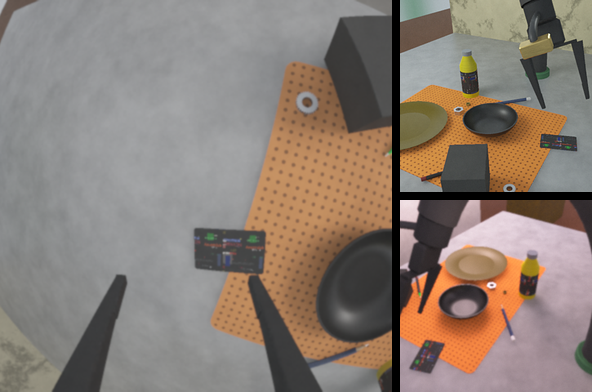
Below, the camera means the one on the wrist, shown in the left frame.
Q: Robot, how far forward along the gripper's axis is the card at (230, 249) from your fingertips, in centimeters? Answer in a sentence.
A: Ignoring sideways offset, the card at (230, 249) is ahead of the fingertips along the gripper's pointing direction by 9.9 centimeters.
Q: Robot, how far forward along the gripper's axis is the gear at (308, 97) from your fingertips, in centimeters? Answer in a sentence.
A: Ignoring sideways offset, the gear at (308, 97) is ahead of the fingertips along the gripper's pointing direction by 11.5 centimeters.
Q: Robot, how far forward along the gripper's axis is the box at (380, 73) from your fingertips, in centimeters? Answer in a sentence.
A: Ignoring sideways offset, the box at (380, 73) is ahead of the fingertips along the gripper's pointing direction by 2.7 centimeters.
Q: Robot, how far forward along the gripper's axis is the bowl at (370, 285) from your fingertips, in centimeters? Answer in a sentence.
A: Ignoring sideways offset, the bowl at (370, 285) is ahead of the fingertips along the gripper's pointing direction by 2.4 centimeters.
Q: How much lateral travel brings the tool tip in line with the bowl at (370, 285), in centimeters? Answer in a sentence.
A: The lateral shift required before the jaws line up with the bowl at (370, 285) is 22.0 centimeters to the right.
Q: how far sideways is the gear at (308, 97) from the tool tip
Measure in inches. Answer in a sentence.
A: Measured sideways from the fingers, the position of the gear at (308, 97) is 5.1 inches to the right.
